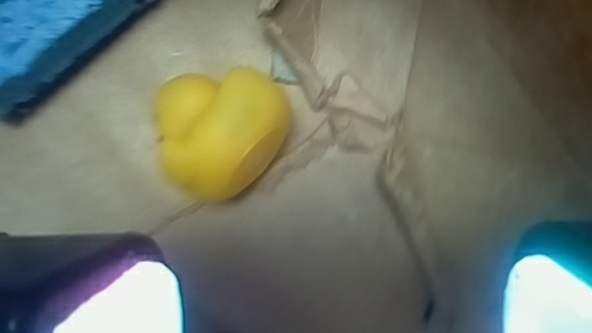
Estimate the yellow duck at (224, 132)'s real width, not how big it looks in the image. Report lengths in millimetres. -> I'd say 28 millimetres.
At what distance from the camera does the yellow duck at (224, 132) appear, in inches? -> 3.7 inches from the camera.
